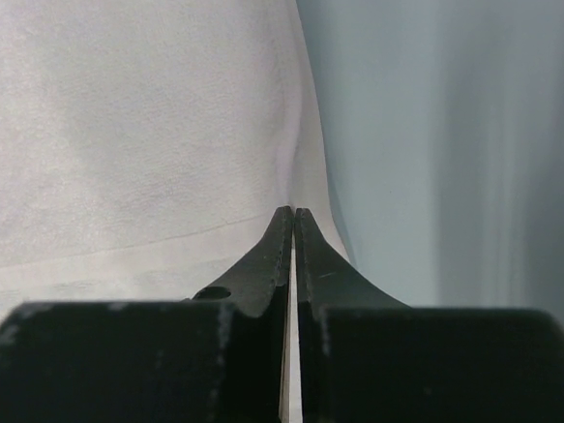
What's the depth of pixel [64, 222] in this frame?

20.3 cm.

What's the depth of pixel [557, 125] in this frame?

15.5 cm.

What's the depth of pixel [45, 193] in this frame?

19.3 cm.

What's the depth of pixel [507, 18] in this frame?

15.0 cm.

What's the depth of pixel [61, 169] in this frame?

18.8 cm.

What's the depth of pixel [276, 22] in this frame?

17.0 cm.

dist pixel [61, 169] to pixel [557, 125]?

23.0 cm.

How far back from the lens is pixel [233, 63]?

18.2 cm.

